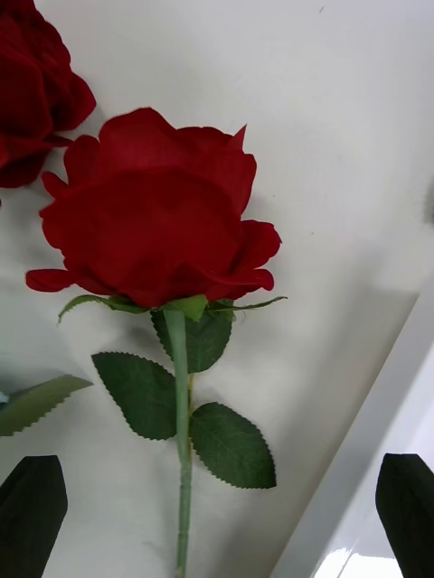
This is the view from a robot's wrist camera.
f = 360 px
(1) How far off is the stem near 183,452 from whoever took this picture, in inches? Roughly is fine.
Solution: 6 in.
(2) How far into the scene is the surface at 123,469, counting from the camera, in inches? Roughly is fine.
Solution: 7 in.
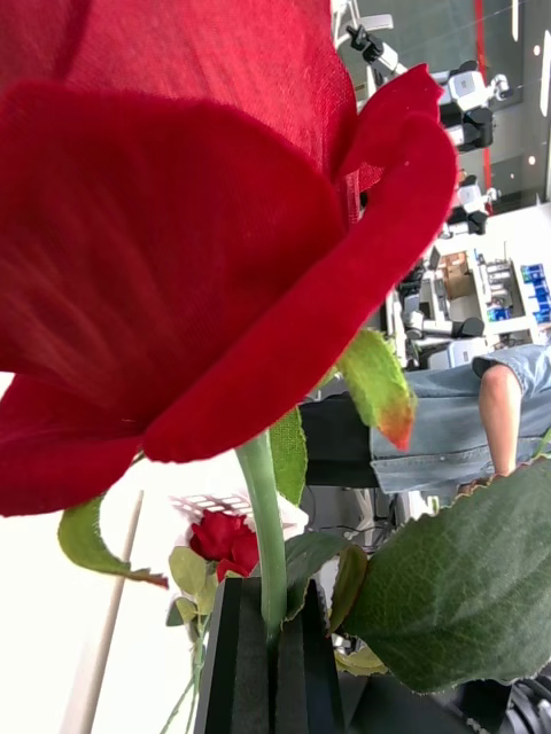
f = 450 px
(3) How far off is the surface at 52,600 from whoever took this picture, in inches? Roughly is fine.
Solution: 17 in.
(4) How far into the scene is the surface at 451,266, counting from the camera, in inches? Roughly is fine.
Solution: 143 in.
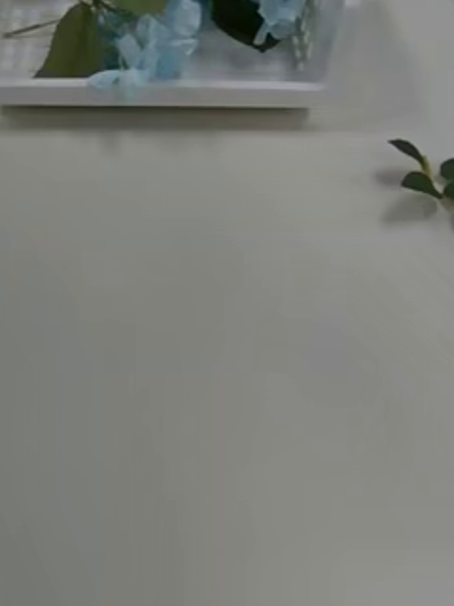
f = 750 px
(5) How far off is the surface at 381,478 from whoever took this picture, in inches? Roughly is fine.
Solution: 19 in.
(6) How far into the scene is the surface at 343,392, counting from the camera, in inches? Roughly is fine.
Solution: 21 in.
